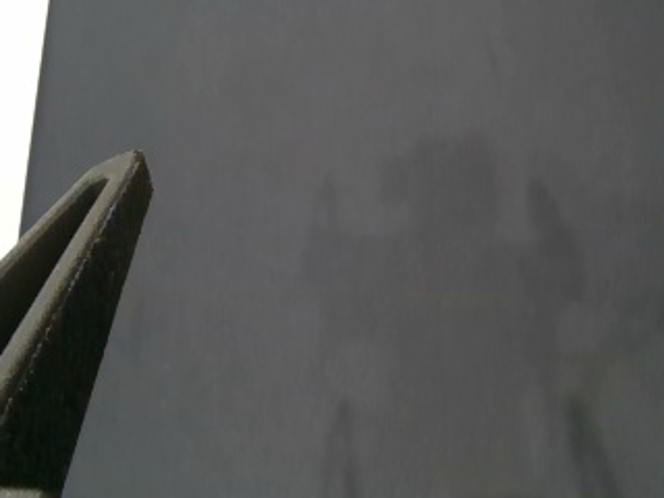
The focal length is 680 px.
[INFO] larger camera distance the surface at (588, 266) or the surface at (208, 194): the surface at (208, 194)
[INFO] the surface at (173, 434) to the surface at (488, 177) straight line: 20.4 cm
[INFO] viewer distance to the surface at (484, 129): 35.4 cm
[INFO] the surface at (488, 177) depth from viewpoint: 34.5 cm
